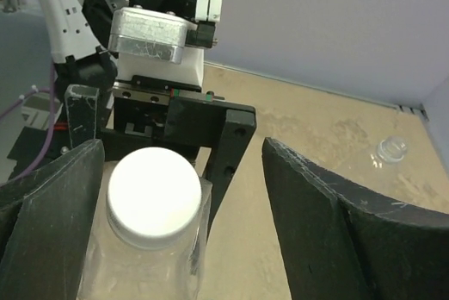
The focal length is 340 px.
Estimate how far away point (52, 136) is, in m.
0.561
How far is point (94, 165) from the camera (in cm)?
13.6
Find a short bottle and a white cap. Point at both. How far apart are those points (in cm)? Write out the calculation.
Short bottle: at (149, 231), depth ≈ 12.9 cm
White cap: at (155, 190), depth ≈ 13.9 cm
Difference in the image plane ≈ 1.3 cm
Depth difference = 13.9 - 12.9 = 1.0 cm
Total distance = √(difference in the image plane² + depth difference²) = √(1.3² + 1.0²) = 1.6 cm
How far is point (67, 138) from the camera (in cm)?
56.2
